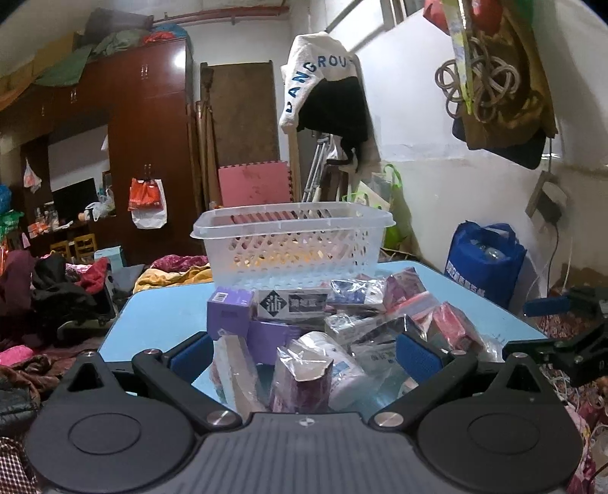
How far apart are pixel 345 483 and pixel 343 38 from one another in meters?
1.97

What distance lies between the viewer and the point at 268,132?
2.73m

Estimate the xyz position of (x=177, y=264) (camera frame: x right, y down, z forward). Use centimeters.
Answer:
(-60.1, -2.8, 125.8)

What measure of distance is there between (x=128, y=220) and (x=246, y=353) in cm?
250.7

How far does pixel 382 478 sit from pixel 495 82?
659mm

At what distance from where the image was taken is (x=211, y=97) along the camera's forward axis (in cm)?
243.1

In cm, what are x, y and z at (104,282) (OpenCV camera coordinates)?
(-78.0, 4.5, 90.9)

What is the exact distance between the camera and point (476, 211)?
0.79m

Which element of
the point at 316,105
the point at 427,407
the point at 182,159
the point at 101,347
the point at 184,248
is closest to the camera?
the point at 427,407

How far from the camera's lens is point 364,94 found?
1306 mm

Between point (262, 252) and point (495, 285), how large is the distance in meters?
0.63

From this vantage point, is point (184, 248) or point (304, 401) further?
point (184, 248)

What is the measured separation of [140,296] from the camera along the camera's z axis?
440 mm

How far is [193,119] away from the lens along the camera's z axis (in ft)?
7.34

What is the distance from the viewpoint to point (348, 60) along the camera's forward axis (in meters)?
1.28

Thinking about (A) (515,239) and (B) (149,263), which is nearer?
(A) (515,239)

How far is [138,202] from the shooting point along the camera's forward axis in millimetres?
2083

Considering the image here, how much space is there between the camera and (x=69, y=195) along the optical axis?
2102 millimetres

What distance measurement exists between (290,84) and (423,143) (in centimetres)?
69.3

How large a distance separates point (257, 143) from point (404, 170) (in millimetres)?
2043

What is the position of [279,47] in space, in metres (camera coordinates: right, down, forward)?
(-0.270, -2.450, 2.401)

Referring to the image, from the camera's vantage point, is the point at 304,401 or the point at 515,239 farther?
the point at 515,239

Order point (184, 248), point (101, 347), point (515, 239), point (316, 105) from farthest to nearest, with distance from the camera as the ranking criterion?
point (184, 248)
point (316, 105)
point (515, 239)
point (101, 347)
